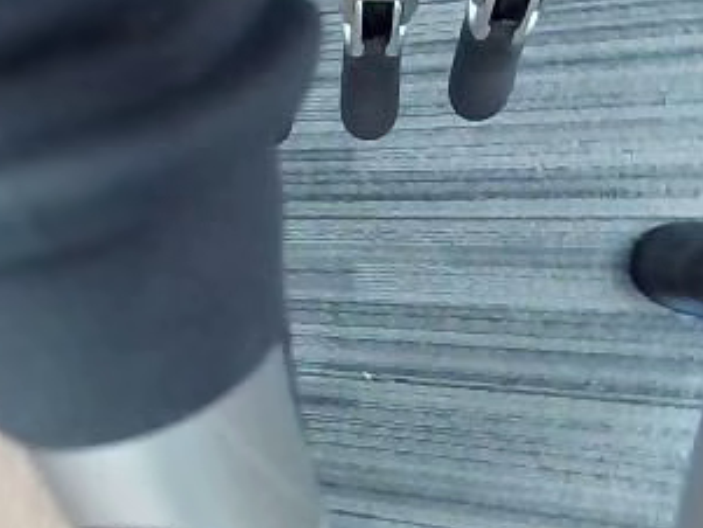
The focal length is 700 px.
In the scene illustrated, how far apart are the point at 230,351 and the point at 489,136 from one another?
1.801 ft

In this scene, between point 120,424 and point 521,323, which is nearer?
point 120,424

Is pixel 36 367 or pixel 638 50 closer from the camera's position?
pixel 36 367

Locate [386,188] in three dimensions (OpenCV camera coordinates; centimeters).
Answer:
(2.7, -6.3, 60.0)

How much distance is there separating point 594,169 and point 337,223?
204 millimetres

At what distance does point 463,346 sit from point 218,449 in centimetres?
53.8

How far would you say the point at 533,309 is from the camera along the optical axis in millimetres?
569

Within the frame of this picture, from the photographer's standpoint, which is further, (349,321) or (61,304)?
(349,321)

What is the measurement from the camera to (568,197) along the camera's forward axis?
565 mm

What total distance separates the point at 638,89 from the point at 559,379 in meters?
0.224

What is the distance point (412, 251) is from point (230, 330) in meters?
0.544

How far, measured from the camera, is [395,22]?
15.3 centimetres

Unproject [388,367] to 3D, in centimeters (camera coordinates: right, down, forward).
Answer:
(2.9, 8.8, 59.7)

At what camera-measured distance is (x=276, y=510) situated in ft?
0.201

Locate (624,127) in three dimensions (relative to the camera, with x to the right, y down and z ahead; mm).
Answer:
(201, -101, 556)

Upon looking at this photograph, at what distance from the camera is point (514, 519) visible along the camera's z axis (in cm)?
57.1

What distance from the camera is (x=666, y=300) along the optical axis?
53.6 cm

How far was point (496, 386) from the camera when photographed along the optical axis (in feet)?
1.890

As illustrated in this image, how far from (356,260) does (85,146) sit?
56.4 centimetres

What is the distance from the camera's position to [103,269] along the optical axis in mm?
45

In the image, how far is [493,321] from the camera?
57.6 centimetres
